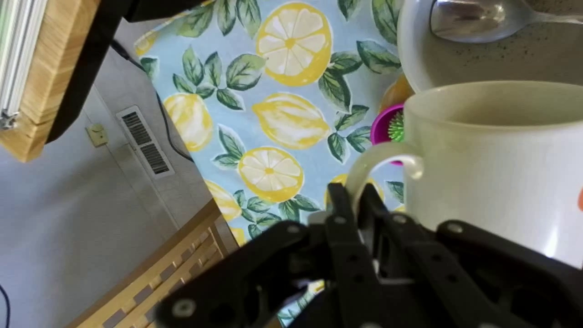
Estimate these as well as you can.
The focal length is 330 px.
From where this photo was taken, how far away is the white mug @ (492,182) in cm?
13.6

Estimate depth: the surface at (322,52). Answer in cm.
32.0

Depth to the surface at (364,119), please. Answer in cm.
33.7

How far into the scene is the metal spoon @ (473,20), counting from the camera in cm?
24.4

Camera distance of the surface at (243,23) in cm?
33.0

